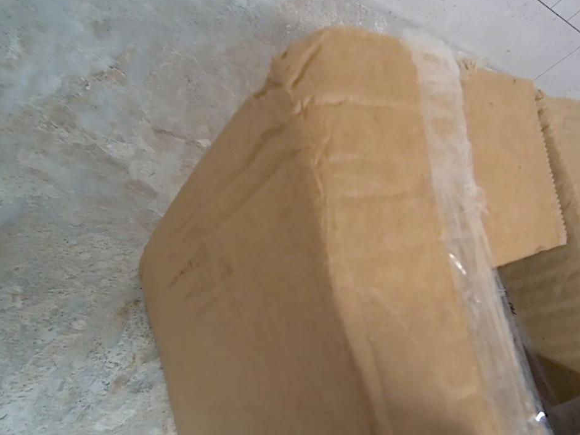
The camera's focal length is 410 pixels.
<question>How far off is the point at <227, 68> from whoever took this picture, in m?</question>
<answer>about 0.299 m</answer>
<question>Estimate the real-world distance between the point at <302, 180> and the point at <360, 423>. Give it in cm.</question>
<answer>about 4.9 cm</answer>
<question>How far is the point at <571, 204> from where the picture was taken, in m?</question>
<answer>about 0.155 m</answer>
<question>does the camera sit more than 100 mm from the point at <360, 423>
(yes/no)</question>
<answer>no</answer>
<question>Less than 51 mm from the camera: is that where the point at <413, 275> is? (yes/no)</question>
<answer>no</answer>
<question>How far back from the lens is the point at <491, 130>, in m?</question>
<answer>about 0.143 m</answer>
